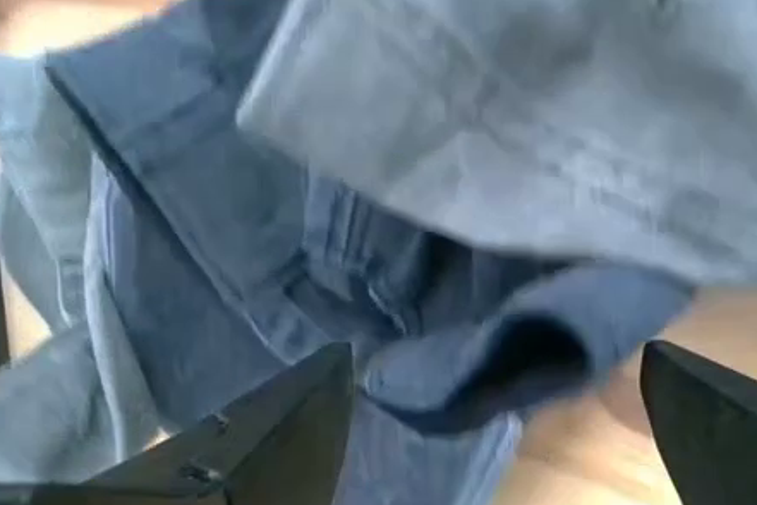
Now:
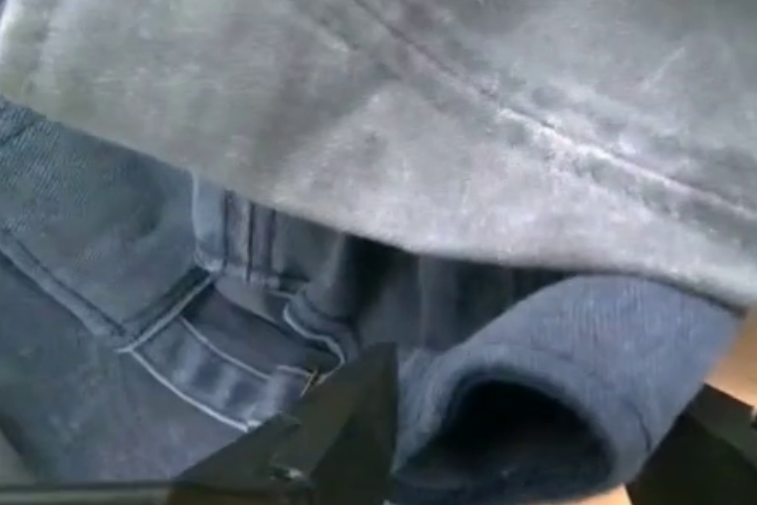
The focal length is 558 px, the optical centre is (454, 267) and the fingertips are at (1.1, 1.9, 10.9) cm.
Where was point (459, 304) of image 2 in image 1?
[501, 289]
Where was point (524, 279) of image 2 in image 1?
[550, 271]
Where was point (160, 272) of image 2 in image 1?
[274, 254]
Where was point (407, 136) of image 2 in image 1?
[479, 165]
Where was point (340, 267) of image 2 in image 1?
[416, 257]
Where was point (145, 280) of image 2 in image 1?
[261, 260]
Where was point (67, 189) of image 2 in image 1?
[220, 186]
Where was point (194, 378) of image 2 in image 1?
[288, 339]
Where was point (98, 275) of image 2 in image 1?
[230, 252]
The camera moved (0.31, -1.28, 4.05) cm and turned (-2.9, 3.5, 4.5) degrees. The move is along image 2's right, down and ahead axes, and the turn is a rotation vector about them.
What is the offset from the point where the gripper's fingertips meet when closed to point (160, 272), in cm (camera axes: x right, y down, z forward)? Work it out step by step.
In image 1: (274, 254)
Lens distortion: small
With the camera's turn undone = (274, 254) rotated by (2.9, -3.5, -4.5) degrees = (234, 241)
Parallax in x = 234 - 160 = 74 px
Pixels from centre = 234 - 454 = -220 px
Depth = (focal length * move right - pixels from centre * move ahead) / parallax = (558 * 0.31 - (-220) * 4.05) / 74 = (172.98 - (-891)) / 74 = 1063.98 / 74 = 14.4 cm
Right of the camera = (x - centre x) * depth / focal length = (160 - 454) * 14.4 / 558 = -7.6 cm
Down from the camera = (y - centre y) * depth / focal length = (272 - 267) * 14.4 / 558 = 0.1 cm
From the fingertips = (right, down, depth) - fingertips = (-7.6, 0.1, 14.4) - (1.1, 1.9, 10.9) = (-8.7, -1.8, 3.5) cm
Would closing now pinch that exact spot? no
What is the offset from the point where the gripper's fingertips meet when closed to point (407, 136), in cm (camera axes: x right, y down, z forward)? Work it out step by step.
In image 1: (479, 165)
Lens distortion: small
With the camera's turn undone = (479, 165) rotated by (2.9, -3.5, -4.5) degrees = (436, 135)
Parallax in x = 436 - 407 = 29 px
Pixels from centre = 436 - 454 = -18 px
Depth = (focal length * move right - pixels from centre * move ahead) / parallax = (558 * 0.31 - (-18) * 4.05) / 29 = (172.98 - (-72.9)) / 29 = 245.88 / 29 = 8.5 cm
Right of the camera = (x - centre x) * depth / focal length = (407 - 454) * 8.5 / 558 = -0.7 cm
Down from the camera = (y - centre y) * depth / focal length = (136 - 267) * 8.5 / 558 = -2.0 cm
From the fingertips = (right, down, depth) - fingertips = (-0.7, -2.0, 8.5) - (1.1, 1.9, 10.9) = (-1.8, -3.9, -2.4) cm
Would closing now pinch that exact spot? no
